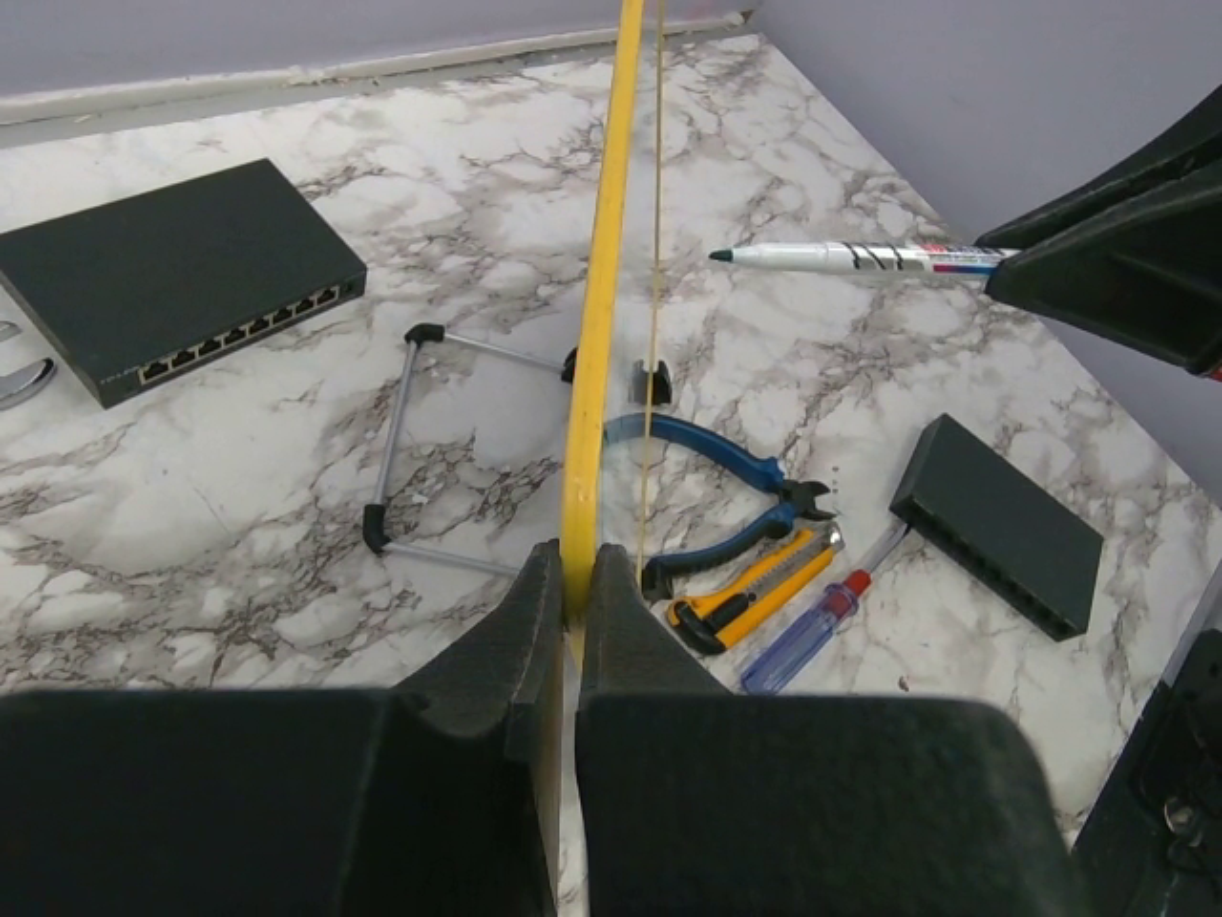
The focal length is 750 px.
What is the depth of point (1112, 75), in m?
0.66
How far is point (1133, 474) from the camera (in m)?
0.68
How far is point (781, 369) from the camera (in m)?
0.57
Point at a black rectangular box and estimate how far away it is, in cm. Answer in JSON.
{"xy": [149, 285], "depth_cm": 39.2}
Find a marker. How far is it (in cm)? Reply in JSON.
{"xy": [821, 256], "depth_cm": 22.0}
